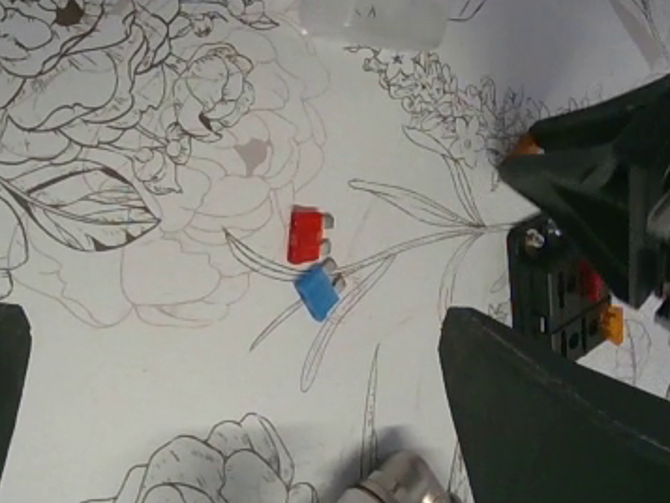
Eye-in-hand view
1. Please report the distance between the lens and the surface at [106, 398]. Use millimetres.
It's roughly 237 millimetres from the lens.
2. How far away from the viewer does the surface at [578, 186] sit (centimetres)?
That's 28 centimetres.
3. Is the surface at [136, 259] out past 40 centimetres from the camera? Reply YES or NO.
NO
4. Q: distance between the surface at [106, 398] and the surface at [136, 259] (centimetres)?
Around 5 centimetres.
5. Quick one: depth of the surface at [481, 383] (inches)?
I'd say 5 inches.
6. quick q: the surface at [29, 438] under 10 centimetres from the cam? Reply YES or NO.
NO
